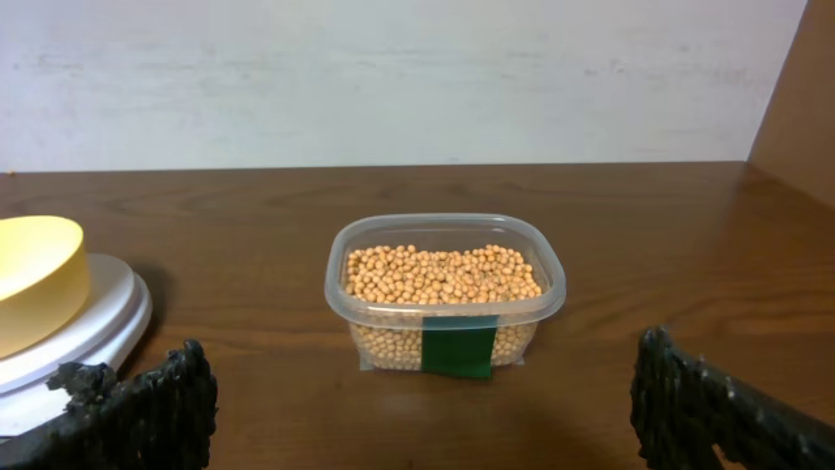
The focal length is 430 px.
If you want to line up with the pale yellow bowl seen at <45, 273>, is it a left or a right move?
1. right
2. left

2

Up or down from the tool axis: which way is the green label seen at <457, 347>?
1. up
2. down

2

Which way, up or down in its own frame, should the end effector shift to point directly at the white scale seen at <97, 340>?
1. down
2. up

1

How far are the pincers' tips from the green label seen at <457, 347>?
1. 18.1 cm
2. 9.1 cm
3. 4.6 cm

1

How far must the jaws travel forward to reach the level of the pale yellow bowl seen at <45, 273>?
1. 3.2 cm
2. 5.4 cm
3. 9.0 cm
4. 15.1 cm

4

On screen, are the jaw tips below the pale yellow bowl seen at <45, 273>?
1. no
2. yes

2

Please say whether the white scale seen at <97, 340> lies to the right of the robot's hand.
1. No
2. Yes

1

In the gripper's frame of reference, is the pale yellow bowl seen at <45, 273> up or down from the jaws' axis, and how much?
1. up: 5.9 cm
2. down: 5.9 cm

2

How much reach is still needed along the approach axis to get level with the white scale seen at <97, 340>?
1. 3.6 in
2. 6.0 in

2

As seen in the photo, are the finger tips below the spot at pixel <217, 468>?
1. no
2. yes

1

